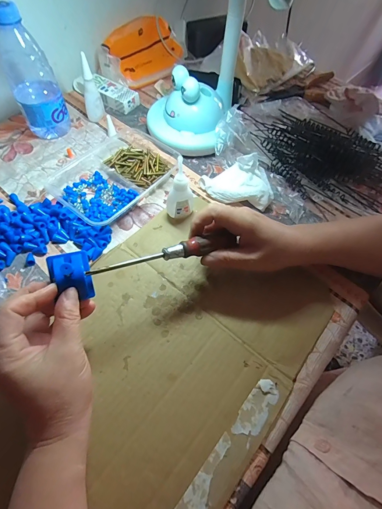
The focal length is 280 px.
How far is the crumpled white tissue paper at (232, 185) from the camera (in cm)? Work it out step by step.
Edges: (200, 186), (258, 158)
Actual span ≈ 8.8 cm
Apparent span = √((258 − 200)² + (186 − 158)²) = 64 px
Depth = focal length × actual span / apparent span = 280 × 8.8 / 64 = 38.5 cm
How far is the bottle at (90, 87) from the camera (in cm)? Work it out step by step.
Edges: (80, 51), (98, 122)
Actual span ≈ 11.6 cm
Apparent span = √((98 − 80)² + (122 − 51)²) = 73 px
Depth = focal length × actual span / apparent span = 280 × 11.6 / 73 = 44.5 cm
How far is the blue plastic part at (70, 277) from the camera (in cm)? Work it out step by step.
Edges: (70, 252), (80, 301)
Actual span ≈ 4.4 cm
Apparent span = √((80 − 70)² + (301 − 252)²) = 50 px
Depth = focal length × actual span / apparent span = 280 × 4.4 / 50 = 24.6 cm
